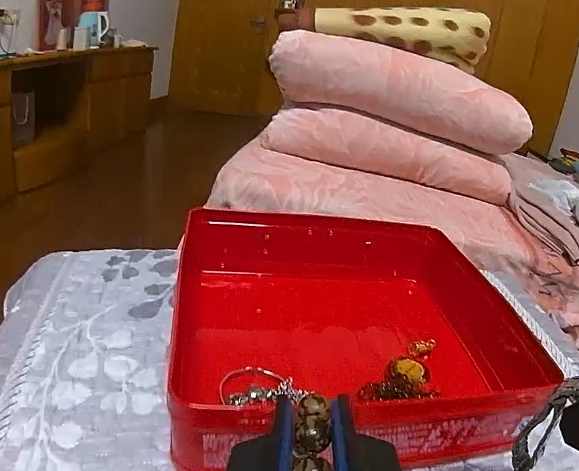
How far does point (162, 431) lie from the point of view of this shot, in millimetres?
Maybe 222 millimetres.
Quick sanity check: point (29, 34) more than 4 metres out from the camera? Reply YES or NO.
NO
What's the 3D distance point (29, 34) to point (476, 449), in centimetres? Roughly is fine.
Looks like 260 centimetres.
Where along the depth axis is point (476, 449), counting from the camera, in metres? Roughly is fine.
That's 0.22 metres.
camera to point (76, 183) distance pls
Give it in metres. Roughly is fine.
It's about 1.80 metres away.
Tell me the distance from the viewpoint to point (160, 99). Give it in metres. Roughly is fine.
About 3.64 metres.
